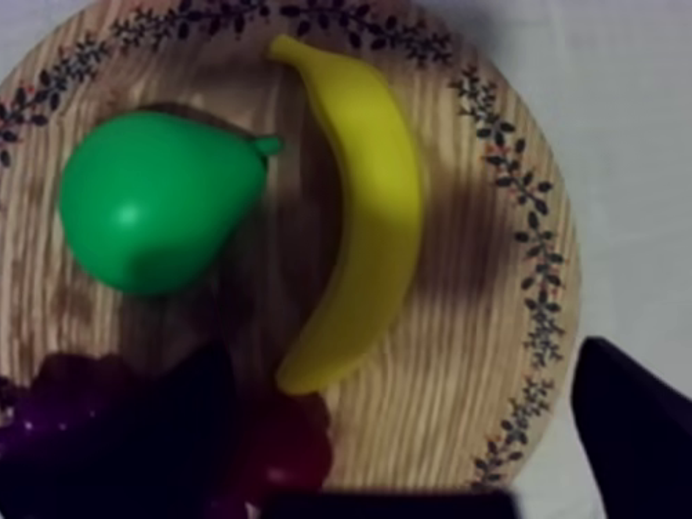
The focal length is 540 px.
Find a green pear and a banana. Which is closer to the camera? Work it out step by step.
Green pear: at (163, 175), depth ≈ 15.5 cm
Banana: at (354, 104), depth ≈ 19.6 cm
Depths: 15.5 < 19.6
Closer: green pear
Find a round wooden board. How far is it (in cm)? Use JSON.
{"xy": [441, 410], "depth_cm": 25.3}
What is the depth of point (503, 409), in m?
0.258
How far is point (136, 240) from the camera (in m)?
0.153
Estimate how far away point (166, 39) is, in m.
0.192
